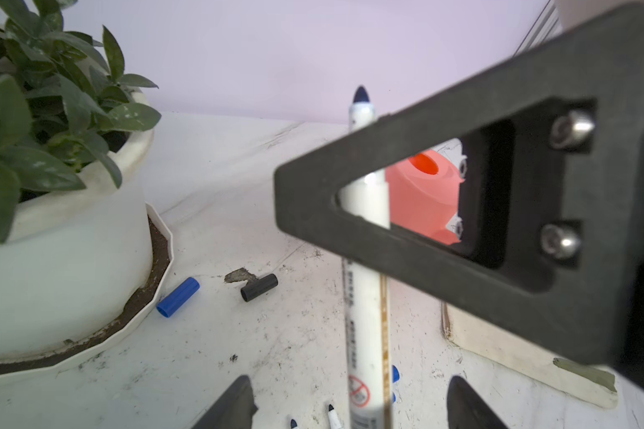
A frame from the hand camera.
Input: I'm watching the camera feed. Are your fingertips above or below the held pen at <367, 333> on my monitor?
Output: Below.
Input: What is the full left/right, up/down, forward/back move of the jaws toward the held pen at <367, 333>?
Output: Right: 0.4 centimetres, up: 3.3 centimetres and back: 0.6 centimetres.
